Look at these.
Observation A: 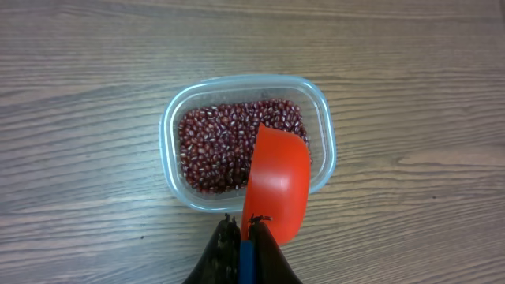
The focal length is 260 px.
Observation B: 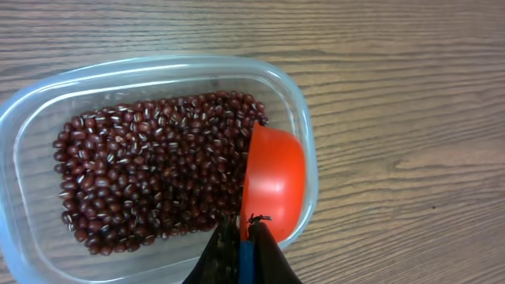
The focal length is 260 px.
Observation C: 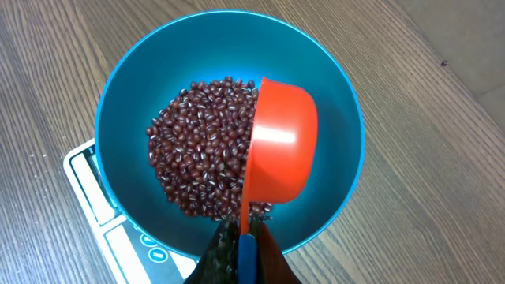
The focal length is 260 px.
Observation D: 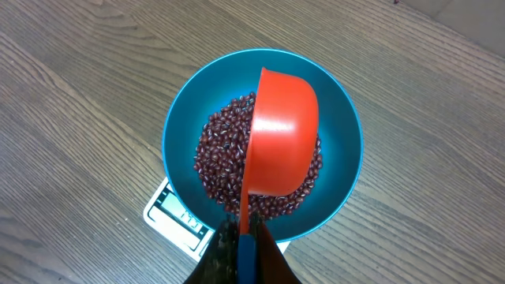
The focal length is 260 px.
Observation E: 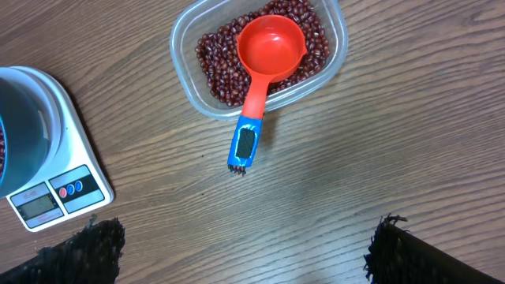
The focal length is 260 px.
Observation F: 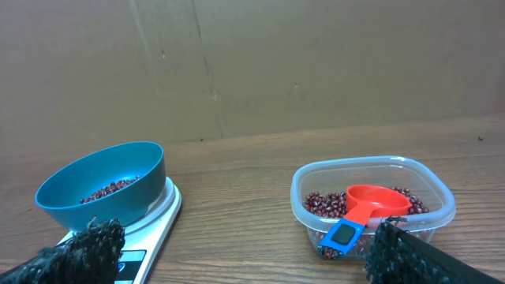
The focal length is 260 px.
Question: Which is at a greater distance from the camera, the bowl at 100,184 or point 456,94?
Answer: point 456,94

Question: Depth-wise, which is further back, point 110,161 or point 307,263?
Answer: point 110,161

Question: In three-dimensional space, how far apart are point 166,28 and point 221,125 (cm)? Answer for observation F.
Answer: 25.0

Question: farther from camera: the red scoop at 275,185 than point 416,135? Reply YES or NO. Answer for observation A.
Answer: NO

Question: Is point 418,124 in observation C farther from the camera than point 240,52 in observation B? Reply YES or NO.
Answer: YES

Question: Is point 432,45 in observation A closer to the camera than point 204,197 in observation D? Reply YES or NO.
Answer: NO

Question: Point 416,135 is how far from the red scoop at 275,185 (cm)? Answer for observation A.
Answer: 33.7

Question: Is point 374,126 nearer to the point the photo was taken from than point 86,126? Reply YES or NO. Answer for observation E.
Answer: YES

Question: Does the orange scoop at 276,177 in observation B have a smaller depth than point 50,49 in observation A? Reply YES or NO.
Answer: YES

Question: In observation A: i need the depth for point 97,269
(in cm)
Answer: 25.5

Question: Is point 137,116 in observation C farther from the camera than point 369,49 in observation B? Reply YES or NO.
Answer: NO

